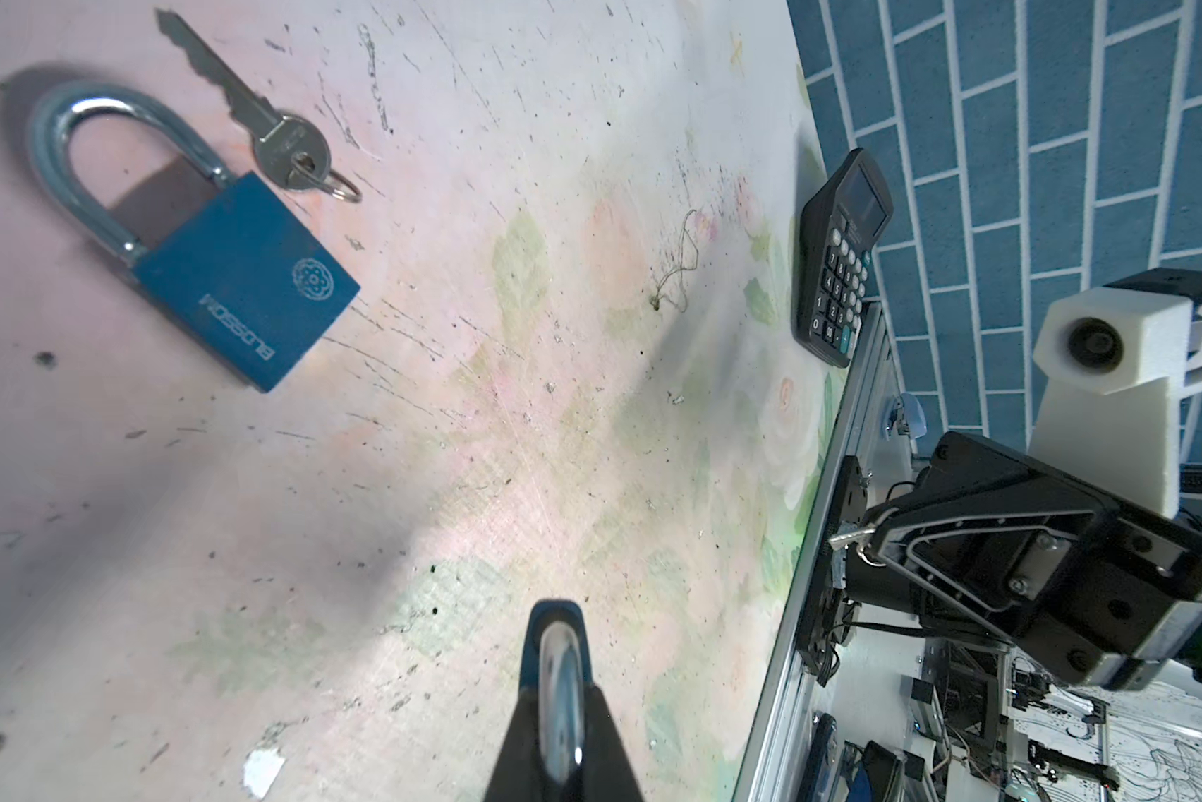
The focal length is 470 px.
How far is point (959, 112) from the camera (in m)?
0.426
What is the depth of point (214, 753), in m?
0.121
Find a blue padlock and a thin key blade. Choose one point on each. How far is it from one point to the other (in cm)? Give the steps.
Blue padlock: at (243, 276), depth ~ 11.3 cm
Thin key blade: at (248, 105), depth ~ 12.4 cm
Difference across the image ~ 4.5 cm
Depth difference = 12.4 - 11.3 = 1.1 cm
Straight-line distance = sqrt(difference across the image**2 + depth difference**2) = sqrt(4.5**2 + 1.1**2) = 4.6 cm
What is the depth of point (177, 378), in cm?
11.5
